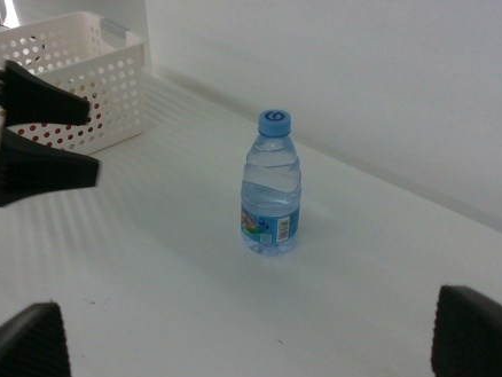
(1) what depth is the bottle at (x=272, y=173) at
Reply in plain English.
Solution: It's roughly 520 mm from the lens.
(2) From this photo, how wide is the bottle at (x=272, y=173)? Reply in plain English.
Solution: 60 mm wide.
